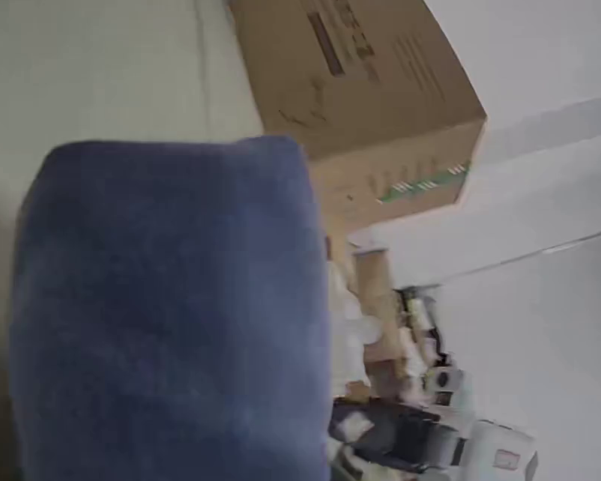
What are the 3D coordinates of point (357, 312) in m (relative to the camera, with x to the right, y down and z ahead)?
(0.161, 0.192, 1.166)

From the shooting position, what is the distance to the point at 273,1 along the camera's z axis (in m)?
1.09

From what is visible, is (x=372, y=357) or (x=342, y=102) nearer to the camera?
(x=342, y=102)

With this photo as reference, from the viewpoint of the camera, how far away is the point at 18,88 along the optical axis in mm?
187

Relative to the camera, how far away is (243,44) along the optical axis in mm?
1067

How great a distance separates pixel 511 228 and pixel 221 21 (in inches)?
107.66

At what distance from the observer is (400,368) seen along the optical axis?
193.5cm

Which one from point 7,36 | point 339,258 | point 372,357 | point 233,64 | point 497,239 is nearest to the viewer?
point 7,36

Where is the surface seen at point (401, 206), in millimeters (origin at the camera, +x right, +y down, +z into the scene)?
(305, -101, 1273)

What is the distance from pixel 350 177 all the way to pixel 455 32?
0.92 metres

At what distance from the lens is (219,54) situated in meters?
0.75

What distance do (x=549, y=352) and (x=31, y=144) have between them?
3677mm

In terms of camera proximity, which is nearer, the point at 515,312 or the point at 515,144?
the point at 515,144

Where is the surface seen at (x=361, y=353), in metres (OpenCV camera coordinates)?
(0.167, 0.288, 1.093)

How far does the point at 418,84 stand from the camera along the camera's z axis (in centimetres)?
94.0

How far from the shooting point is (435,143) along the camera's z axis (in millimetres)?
946

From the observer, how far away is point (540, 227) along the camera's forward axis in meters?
2.96

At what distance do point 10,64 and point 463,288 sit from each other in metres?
3.41

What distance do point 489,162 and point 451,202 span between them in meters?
1.22

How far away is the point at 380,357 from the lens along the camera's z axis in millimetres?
1918

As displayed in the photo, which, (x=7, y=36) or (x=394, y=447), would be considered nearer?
(x=7, y=36)

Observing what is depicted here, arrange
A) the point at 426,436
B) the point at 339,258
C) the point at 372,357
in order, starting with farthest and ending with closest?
the point at 372,357 > the point at 339,258 > the point at 426,436

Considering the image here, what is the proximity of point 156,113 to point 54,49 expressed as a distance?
0.15m
